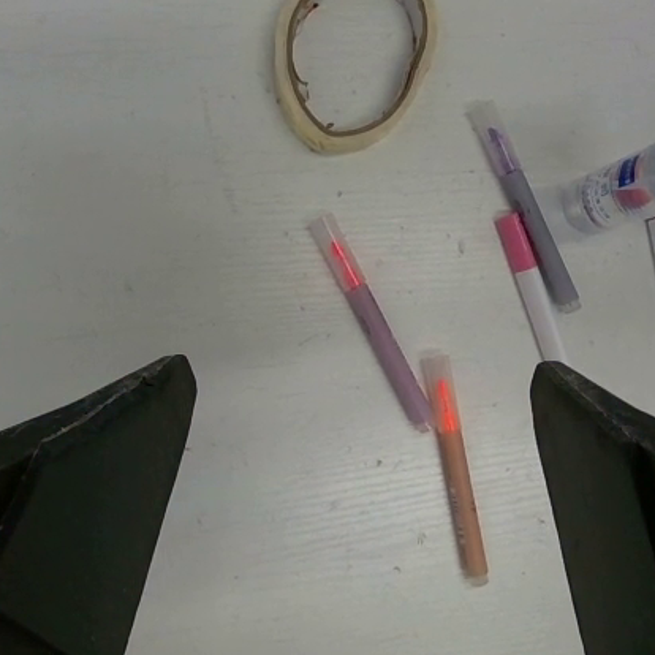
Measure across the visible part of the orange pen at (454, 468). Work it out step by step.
Real span: about 12.0 cm
Edges: (434, 357), (476, 584)
Apparent span = sqrt((476 - 434)^2 + (584 - 357)^2) = 231 px
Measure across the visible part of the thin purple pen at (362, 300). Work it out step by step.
Real span: about 11.8 cm
Edges: (319, 219), (429, 427)
Apparent span = sqrt((429 - 319)^2 + (427 - 219)^2) = 235 px
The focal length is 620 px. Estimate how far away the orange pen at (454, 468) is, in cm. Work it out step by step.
Depth = focal length * real span / apparent span = 620 * 12.0 / 231 = 32.2 cm
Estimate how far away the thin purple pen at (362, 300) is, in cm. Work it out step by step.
Depth = focal length * real span / apparent span = 620 * 11.8 / 235 = 31.1 cm
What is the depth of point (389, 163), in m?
0.322
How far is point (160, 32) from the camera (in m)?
0.304
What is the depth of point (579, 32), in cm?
34.5
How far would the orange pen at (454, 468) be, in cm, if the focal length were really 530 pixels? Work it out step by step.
Depth = focal length * real span / apparent span = 530 * 12.0 / 231 = 27.5 cm
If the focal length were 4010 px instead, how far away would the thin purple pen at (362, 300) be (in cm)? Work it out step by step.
Depth = focal length * real span / apparent span = 4010 * 11.8 / 235 = 201.4 cm
